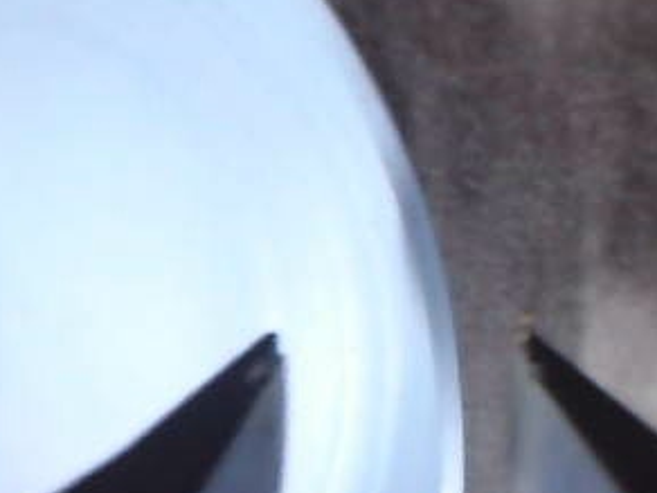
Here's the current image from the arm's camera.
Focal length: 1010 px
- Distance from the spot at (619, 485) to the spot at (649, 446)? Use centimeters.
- 0.9 centimetres
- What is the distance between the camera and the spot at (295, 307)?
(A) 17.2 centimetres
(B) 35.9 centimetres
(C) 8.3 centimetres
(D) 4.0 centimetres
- (A) 17.2 centimetres
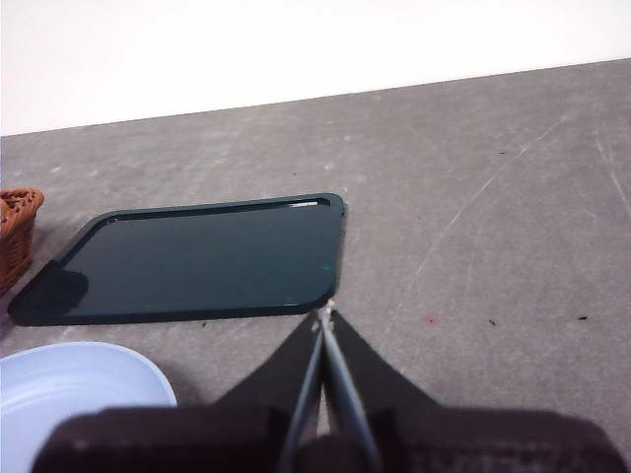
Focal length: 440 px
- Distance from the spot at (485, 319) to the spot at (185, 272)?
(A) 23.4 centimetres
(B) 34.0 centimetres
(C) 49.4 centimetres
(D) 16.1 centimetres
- (A) 23.4 centimetres
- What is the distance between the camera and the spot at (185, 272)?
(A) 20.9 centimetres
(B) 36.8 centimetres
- (B) 36.8 centimetres
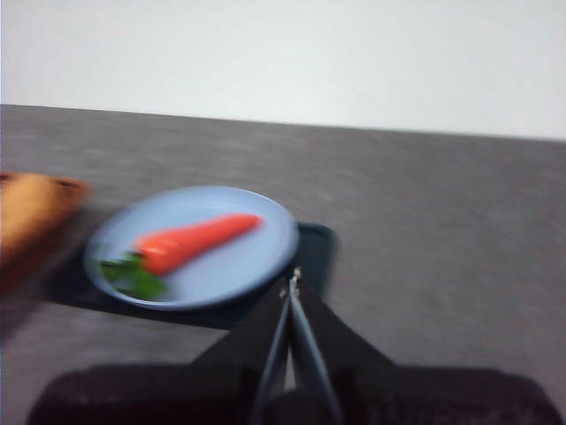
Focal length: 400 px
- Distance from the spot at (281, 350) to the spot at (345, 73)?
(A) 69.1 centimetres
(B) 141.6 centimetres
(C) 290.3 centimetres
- (A) 69.1 centimetres
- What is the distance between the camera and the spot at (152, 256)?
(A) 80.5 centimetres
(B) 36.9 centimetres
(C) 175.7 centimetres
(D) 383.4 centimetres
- (B) 36.9 centimetres
